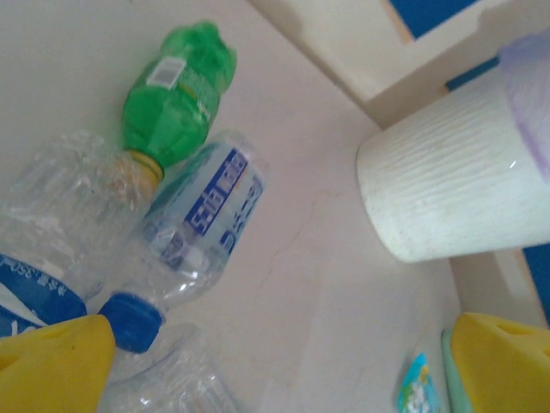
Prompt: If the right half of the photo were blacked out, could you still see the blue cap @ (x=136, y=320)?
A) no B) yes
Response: B

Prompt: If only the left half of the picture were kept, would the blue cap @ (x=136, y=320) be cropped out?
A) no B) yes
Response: A

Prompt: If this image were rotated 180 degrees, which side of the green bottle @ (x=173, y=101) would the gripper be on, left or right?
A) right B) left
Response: B

